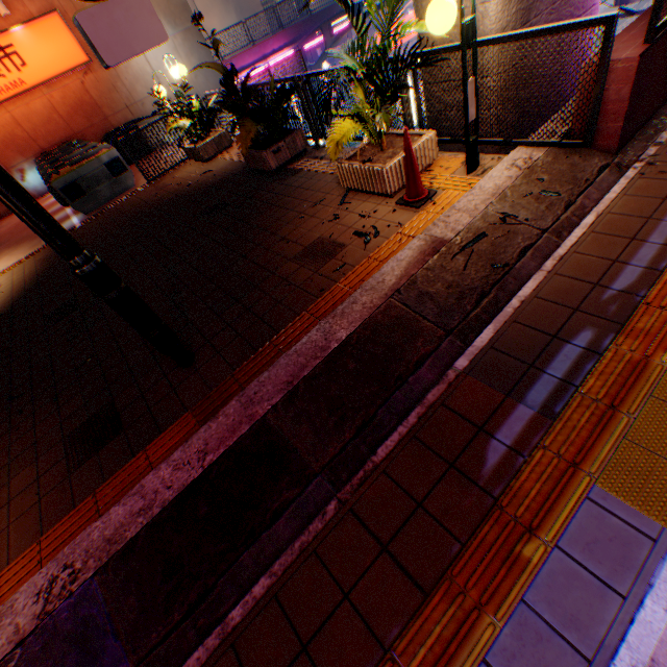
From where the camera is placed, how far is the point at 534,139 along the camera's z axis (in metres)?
4.35

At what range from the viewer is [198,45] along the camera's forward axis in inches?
629

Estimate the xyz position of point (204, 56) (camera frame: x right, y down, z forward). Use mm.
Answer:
(-6290, -13521, 16297)

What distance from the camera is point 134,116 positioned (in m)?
15.5

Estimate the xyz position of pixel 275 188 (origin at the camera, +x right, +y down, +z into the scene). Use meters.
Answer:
(-1.10, -2.77, 6.36)

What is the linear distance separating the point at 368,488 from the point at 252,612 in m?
1.05

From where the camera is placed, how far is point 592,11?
5340 mm

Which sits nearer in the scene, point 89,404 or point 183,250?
point 89,404

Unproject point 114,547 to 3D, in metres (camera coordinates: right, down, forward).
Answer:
(-1.62, 1.58, 2.46)

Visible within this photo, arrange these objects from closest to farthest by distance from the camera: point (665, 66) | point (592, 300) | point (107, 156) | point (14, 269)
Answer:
1. point (592, 300)
2. point (665, 66)
3. point (14, 269)
4. point (107, 156)

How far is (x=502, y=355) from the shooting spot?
8.96 ft

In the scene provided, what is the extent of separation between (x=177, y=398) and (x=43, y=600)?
167 centimetres

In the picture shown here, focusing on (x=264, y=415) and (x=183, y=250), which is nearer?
(x=264, y=415)

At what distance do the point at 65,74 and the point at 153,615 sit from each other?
1934 centimetres

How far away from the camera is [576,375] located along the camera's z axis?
244cm

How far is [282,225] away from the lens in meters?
5.20

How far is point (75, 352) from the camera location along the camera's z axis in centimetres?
468

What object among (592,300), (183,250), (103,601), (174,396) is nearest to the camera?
(103,601)

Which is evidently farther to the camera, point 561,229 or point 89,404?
point 89,404

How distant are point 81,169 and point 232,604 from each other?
11409mm

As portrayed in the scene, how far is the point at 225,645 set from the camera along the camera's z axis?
80.7 inches

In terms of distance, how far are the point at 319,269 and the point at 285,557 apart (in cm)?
294

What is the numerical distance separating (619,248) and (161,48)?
66.0 ft
